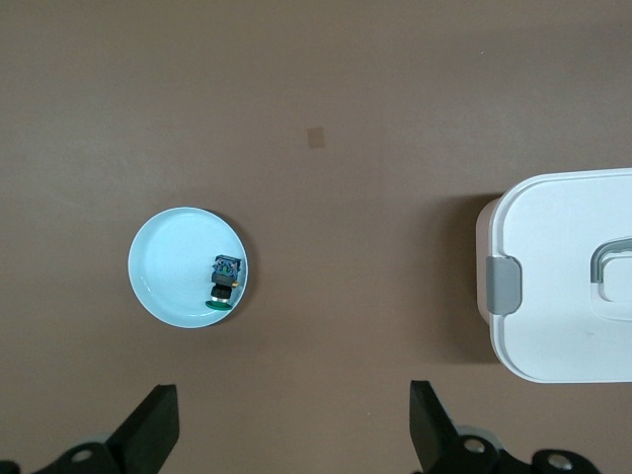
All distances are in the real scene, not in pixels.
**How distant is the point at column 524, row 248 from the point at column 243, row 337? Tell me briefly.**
Close to 417mm.

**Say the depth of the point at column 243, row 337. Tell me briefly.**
Close to 615mm.

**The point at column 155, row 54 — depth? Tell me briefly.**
587mm or so.

